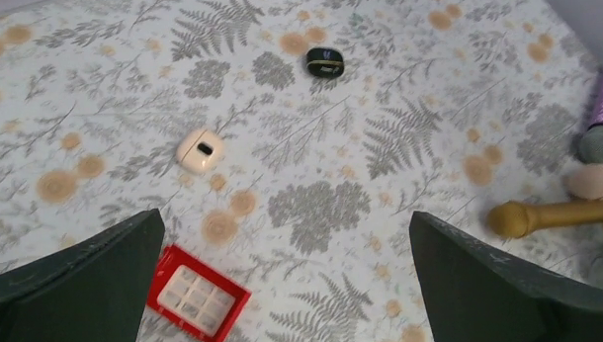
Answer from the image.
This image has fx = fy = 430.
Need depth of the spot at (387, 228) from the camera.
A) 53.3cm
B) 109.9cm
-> A)
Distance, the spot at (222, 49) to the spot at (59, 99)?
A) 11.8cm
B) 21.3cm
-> B)
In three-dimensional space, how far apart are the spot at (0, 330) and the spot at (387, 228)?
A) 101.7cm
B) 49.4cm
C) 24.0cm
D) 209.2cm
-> B)
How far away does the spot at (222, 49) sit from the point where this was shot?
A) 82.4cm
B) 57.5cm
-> B)
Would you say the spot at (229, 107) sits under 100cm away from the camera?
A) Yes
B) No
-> A)
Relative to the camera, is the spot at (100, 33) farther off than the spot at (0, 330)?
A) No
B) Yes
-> B)
